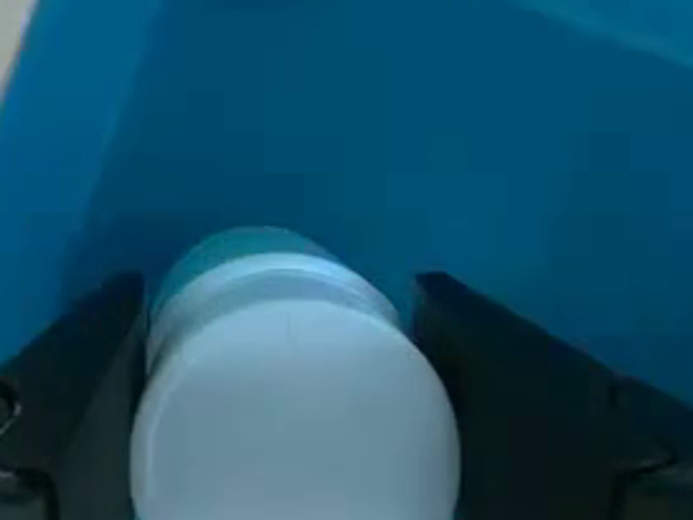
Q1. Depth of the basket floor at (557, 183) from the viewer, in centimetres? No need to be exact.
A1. 18 centimetres

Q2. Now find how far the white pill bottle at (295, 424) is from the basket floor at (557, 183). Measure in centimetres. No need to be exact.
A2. 11 centimetres

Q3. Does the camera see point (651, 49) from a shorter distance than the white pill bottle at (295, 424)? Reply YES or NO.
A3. NO

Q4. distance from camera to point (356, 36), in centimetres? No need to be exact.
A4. 17 centimetres

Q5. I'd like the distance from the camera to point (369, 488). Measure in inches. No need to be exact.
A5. 4 inches

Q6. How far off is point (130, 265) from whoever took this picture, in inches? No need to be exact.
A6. 6 inches

